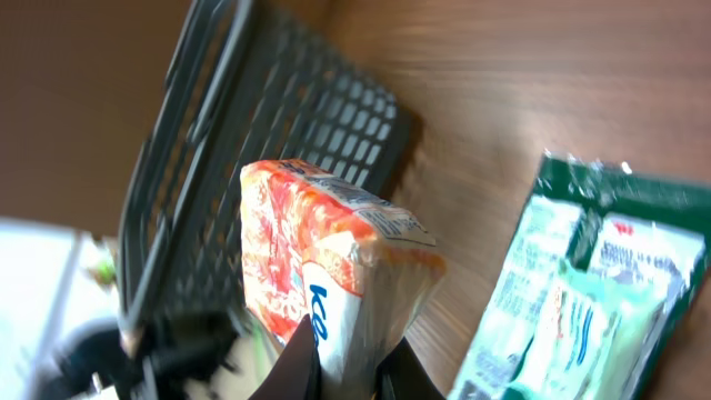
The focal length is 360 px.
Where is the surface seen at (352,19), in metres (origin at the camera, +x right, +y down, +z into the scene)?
(0.001, -0.358, 0.716)

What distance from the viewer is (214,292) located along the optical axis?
0.437 metres

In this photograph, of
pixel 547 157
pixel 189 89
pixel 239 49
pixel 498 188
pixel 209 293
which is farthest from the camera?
pixel 189 89

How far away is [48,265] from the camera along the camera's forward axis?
2012 mm

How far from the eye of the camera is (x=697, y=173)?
0.274 metres

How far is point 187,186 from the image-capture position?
347 mm

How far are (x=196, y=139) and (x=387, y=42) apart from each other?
0.405 meters

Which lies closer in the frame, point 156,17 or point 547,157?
point 547,157

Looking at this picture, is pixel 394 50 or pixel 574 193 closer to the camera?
pixel 574 193

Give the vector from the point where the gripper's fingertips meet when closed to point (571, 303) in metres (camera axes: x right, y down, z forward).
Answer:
(0.172, 0.047, 0.184)

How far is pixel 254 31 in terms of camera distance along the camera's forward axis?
32.9 cm

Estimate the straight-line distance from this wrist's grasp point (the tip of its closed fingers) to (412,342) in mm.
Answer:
374

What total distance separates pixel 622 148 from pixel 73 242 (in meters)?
2.512

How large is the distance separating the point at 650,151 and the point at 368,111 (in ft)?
0.933

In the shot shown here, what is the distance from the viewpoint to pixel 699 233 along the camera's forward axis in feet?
0.845

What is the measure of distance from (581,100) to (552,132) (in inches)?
1.52

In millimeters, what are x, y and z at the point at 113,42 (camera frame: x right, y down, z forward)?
(-434, -285, 650)

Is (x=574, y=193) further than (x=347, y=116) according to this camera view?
No

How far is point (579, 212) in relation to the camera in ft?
1.041

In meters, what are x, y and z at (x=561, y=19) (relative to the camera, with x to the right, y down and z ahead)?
(0.227, -0.194, 0.386)

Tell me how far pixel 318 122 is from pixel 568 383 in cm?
33.6

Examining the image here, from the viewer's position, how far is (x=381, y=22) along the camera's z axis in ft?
2.093

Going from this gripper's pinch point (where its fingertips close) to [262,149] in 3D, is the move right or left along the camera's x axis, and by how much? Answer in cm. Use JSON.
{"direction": "left", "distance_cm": 9.5}

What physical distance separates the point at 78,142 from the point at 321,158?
1.823ft

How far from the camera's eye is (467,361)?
0.362m

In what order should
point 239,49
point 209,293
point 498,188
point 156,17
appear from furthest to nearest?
point 156,17
point 209,293
point 498,188
point 239,49

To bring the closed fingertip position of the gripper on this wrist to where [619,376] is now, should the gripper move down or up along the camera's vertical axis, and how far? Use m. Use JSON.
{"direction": "down", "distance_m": 0.091}
